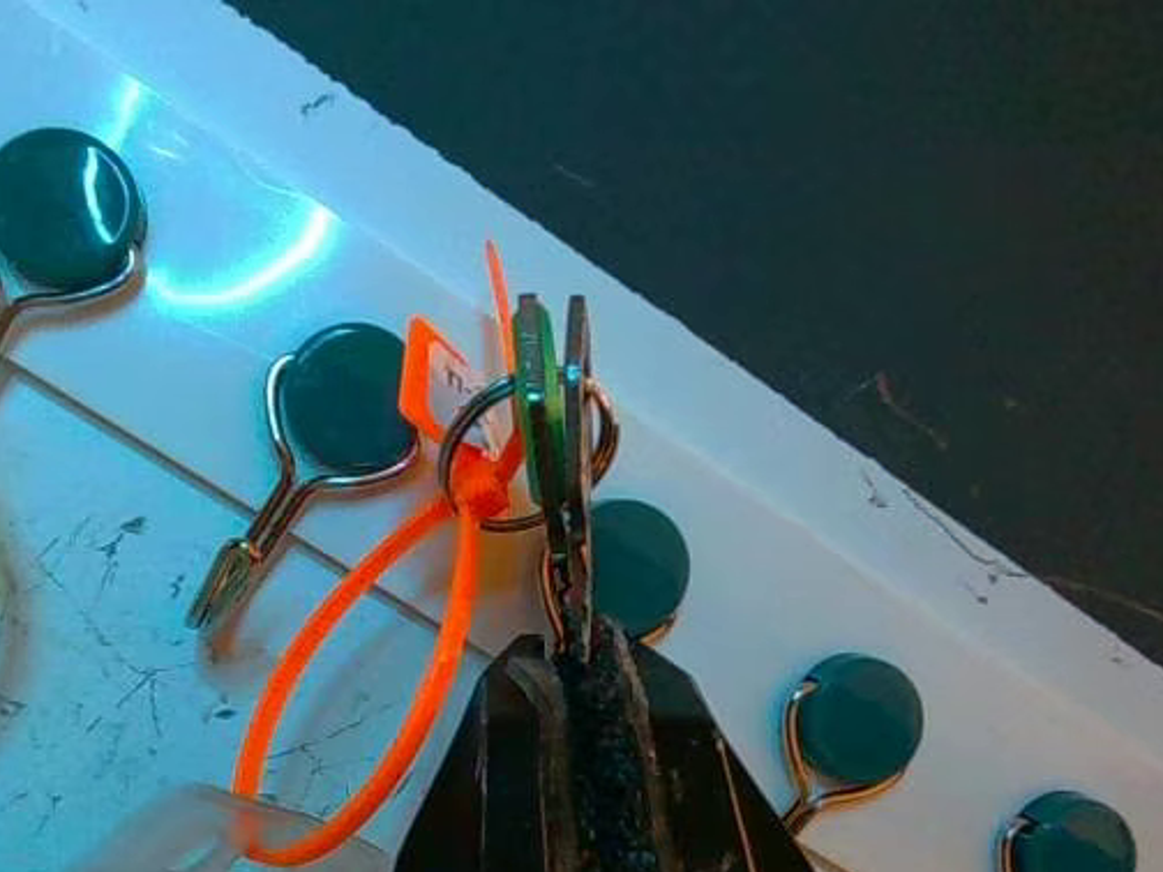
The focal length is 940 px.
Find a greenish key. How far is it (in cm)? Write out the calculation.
Location: (1074, 843)
Endpoints: (1014, 857), (1134, 857)
Size in pixels = 1134 - 1014 = 120 px
True size ≈ 2.0 cm
Distance = focal length · true size / size in pixels = 940 · 2.0 / 120 = 15.7 cm
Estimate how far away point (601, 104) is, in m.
0.148
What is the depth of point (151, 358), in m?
0.128
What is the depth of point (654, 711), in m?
0.083
